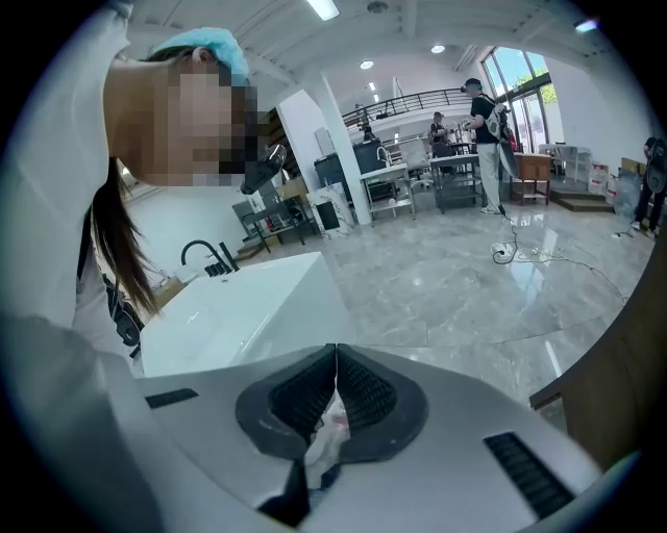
**Depth reading at the surface at x=355, y=173?
(A) 5 feet
(B) 7 feet**
(B)

**Distance, the surface at x=341, y=273 to the surface at x=355, y=173?
(A) 10 feet
(B) 3 feet
(C) 6 feet**
(C)

**In terms of distance from the camera, does the surface at x=345, y=147 exceed the surface at x=341, y=273?
(A) Yes
(B) No**
(A)

**what is distance of the surface at x=364, y=332 to the camera
(A) 1 foot
(B) 6 feet
(C) 3 feet**
(C)

